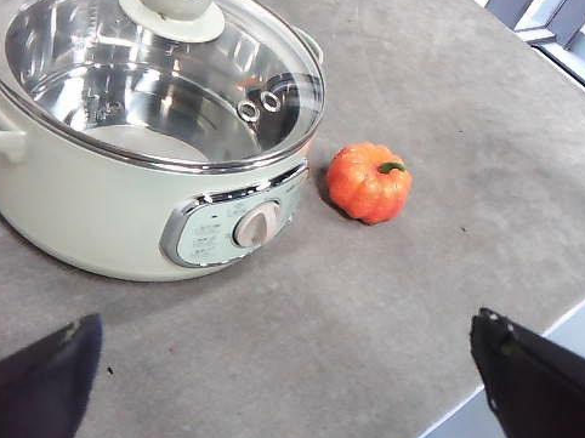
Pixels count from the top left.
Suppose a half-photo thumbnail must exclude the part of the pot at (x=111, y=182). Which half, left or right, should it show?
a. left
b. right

b. right

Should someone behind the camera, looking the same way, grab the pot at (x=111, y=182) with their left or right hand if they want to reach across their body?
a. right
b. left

a. right

